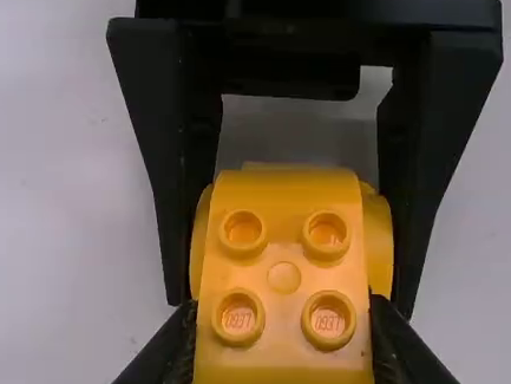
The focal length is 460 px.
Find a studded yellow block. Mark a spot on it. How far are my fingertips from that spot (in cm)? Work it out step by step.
Where the fingertips would meet: at (283, 324), depth ≈ 9.5 cm
Studded yellow block: at (283, 267), depth ≈ 8.9 cm
Ahead = object depth - fingertip depth = 8.9 - 9.5 = -0.6 cm
Right of the fingertips ≈ 0.0 cm
Down from the fingertips ≈ -1.3 cm
Distance = sqrt(ahead^2 + right^2 + down^2) = sqrt((-0.6)^2 + 0.0^2 + (-1.3)^2) = 1.4 cm
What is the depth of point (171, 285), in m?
0.129
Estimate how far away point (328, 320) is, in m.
0.085
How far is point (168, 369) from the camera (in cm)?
6.6
